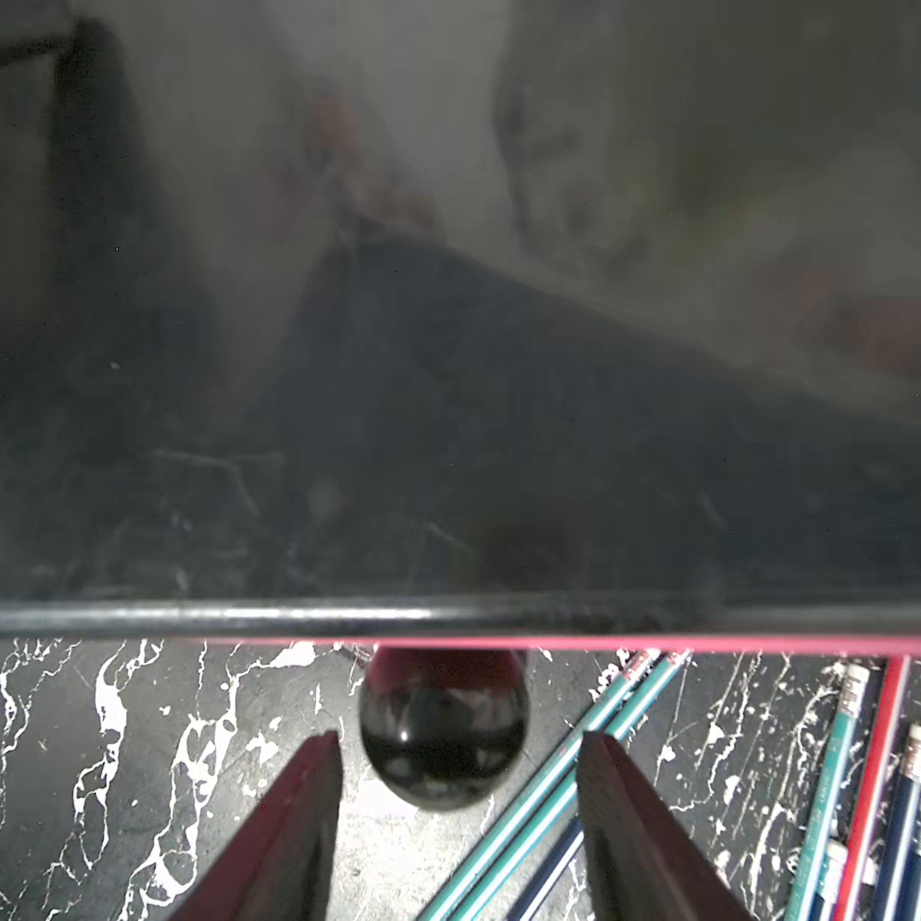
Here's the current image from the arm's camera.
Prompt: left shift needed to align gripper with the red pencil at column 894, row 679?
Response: no

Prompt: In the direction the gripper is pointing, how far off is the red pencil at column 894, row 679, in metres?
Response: Something like 0.094 metres.

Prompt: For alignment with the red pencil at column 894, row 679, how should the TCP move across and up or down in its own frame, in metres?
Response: Shift 0.179 metres right and 0.082 metres down.

